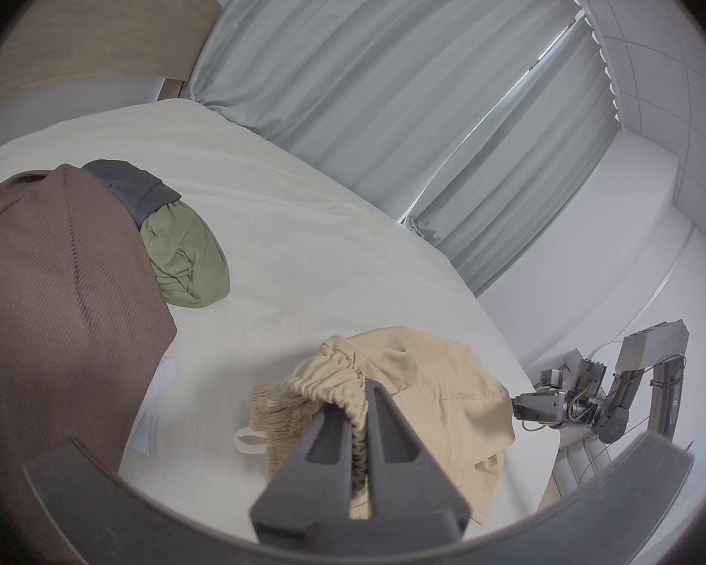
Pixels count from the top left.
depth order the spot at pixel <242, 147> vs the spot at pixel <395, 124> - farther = spot at pixel <395, 124>
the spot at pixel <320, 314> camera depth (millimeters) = 303
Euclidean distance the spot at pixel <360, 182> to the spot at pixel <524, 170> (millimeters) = 1268
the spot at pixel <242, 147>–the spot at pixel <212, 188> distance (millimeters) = 386
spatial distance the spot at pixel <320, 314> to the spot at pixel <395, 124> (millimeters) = 1098
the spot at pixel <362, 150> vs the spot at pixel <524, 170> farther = spot at pixel <524, 170>
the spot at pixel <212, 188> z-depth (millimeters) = 328
